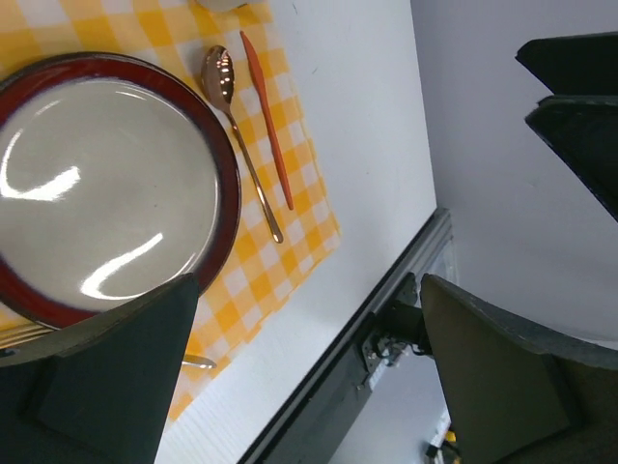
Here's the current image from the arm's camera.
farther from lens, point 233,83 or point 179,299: point 233,83
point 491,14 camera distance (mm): 606
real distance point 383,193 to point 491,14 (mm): 338
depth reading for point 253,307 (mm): 412
